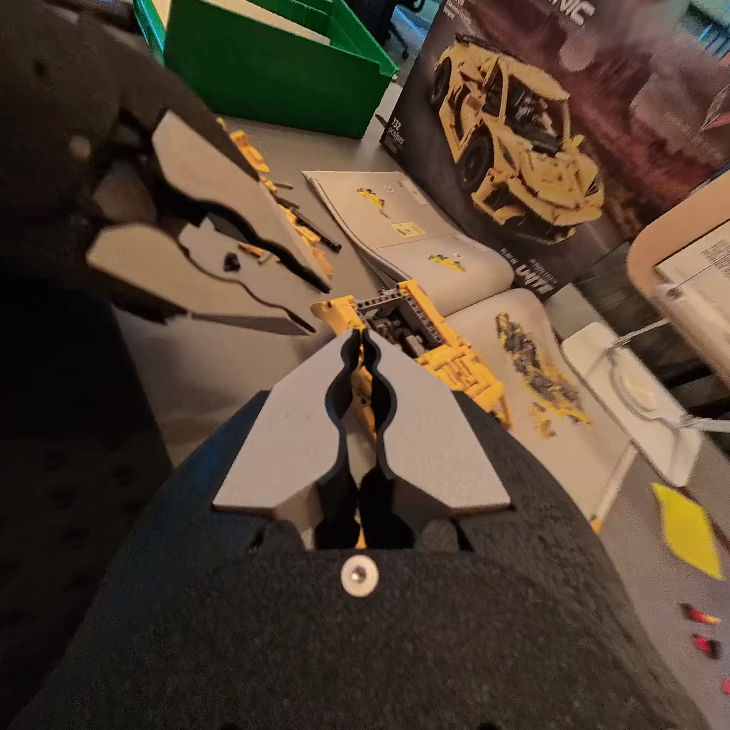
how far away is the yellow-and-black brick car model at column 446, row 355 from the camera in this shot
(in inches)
The yellow-and-black brick car model at column 446, row 355 is at a depth of 9.6 inches.
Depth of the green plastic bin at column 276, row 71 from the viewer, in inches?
Relative to the camera, the green plastic bin at column 276, row 71 sits at a depth of 14.7 inches.
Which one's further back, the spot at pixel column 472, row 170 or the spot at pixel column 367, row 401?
Between the spot at pixel column 367, row 401 and the spot at pixel column 472, row 170, the one that lies farther from the camera is the spot at pixel column 472, row 170.
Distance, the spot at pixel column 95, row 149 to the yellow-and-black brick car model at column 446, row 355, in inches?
The 3D distance between the spot at pixel column 95, row 149 and the yellow-and-black brick car model at column 446, row 355 comes to 8.8 inches.
